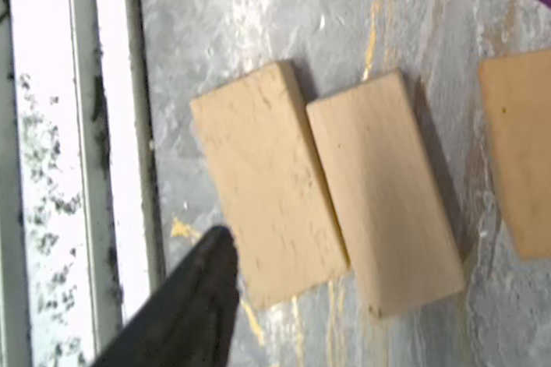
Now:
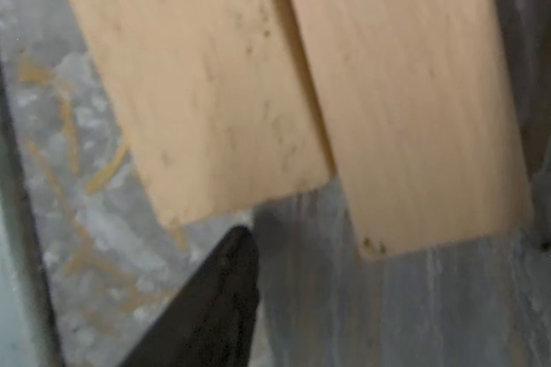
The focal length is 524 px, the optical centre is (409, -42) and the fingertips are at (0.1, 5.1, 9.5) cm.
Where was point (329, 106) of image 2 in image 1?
[344, 222]
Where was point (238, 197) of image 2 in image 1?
[297, 285]
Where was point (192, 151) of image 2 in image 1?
[272, 258]
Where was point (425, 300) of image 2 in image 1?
out of view
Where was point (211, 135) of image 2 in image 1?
[283, 247]
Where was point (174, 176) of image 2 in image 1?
[263, 275]
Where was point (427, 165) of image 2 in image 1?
[398, 252]
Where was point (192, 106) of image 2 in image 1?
[272, 230]
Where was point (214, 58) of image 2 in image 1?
[284, 201]
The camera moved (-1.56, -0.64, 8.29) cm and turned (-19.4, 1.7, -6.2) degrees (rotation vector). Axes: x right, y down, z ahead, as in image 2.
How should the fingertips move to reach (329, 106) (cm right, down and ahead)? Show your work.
Same point in image 1: (344, 222)
Lens distortion: small, but non-square pixels can throw off triangulation
Depth by eye ≈ 7.8 cm
Right of the camera ≈ -1.2 cm
Down from the camera ≈ 2.0 cm
Offset = (right, down, depth) - fingertips = (-1.2, 2.0, 7.8) - (0.1, 5.1, 9.5) = (-1.3, -3.1, -1.7) cm
Between the fingers? no
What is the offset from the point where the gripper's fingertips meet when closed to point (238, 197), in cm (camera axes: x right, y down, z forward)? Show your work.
Same point in image 1: (297, 285)
Lens distortion: small, but non-square pixels can throw off triangulation
Depth by eye ≈ 8.0 cm
Right of the camera ≈ -2.6 cm
Down from the camera ≈ 3.4 cm
Offset = (right, down, depth) - fingertips = (-2.6, 3.4, 8.0) - (0.1, 5.1, 9.5) = (-2.7, -1.7, -1.5) cm
Between the fingers? no
